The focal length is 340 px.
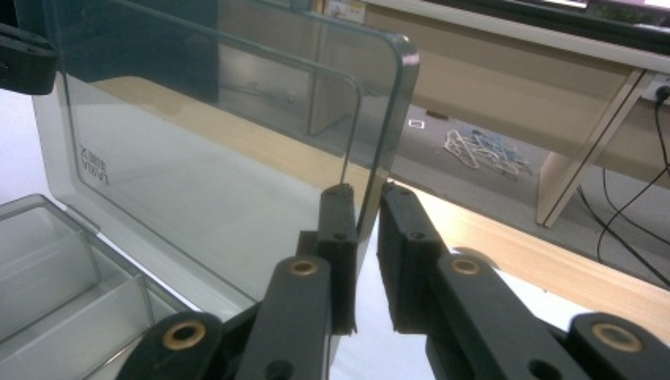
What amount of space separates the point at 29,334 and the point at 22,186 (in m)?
0.145

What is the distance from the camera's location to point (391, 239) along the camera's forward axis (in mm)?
86

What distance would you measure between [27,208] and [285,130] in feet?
0.566

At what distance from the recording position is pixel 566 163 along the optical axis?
1363 millimetres

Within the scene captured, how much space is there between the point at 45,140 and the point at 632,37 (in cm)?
108.9

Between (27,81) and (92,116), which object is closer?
(27,81)

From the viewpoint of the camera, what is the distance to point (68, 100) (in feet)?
0.633

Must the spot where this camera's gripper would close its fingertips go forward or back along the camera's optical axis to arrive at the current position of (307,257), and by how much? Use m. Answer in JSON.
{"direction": "back", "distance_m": 0.040}

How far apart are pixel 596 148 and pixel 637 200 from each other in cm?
77.3

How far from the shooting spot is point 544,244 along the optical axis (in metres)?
0.329

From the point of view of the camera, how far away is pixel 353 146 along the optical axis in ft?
0.339

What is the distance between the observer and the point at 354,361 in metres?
0.188

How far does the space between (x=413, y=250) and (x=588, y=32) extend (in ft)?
3.302

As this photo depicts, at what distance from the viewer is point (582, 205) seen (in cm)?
159.7

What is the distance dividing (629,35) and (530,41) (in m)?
0.435

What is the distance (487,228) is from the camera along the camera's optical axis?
0.336 meters

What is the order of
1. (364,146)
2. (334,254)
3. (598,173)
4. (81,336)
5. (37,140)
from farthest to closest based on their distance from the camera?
(598,173), (37,140), (81,336), (364,146), (334,254)

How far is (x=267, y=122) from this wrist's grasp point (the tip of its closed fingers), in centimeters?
5.1

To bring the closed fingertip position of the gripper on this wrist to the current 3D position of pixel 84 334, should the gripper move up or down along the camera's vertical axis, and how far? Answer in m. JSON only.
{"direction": "down", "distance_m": 0.054}

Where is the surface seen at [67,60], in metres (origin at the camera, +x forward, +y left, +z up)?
(0.182, 0.143, 0.070)

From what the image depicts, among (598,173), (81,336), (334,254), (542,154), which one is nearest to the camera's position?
(334,254)

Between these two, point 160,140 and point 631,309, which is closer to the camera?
point 160,140

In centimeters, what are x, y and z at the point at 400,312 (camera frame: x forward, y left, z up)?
(8.0, -1.6, -2.8)

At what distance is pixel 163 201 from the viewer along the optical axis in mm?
188

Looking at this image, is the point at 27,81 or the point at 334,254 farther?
the point at 27,81

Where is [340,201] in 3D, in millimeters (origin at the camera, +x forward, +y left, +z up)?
(93, -2, -3)

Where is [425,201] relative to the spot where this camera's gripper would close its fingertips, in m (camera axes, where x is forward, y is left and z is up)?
(0.247, -0.087, -0.003)
